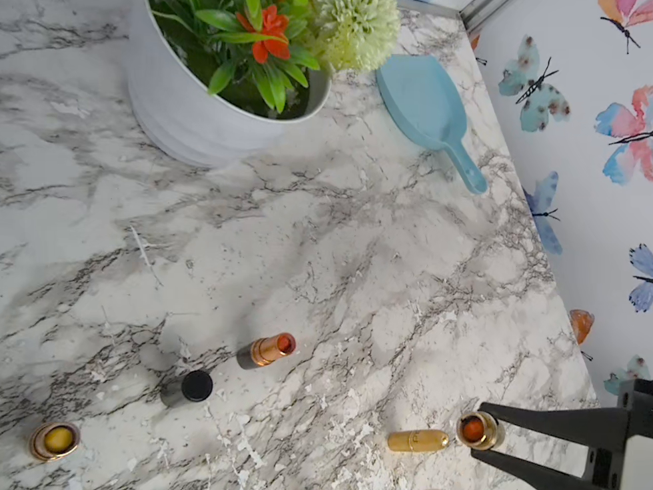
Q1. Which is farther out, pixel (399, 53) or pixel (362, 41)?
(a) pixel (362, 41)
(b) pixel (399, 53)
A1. b

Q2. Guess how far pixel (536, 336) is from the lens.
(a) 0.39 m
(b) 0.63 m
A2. b

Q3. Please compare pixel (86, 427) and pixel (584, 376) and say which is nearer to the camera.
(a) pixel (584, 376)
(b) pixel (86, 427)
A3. b

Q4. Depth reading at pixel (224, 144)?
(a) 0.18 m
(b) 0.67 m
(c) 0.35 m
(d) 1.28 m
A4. c

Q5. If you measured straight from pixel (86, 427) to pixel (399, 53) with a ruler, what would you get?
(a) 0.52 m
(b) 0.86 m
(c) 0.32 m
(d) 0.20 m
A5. a

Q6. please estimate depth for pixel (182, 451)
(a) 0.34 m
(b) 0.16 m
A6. a

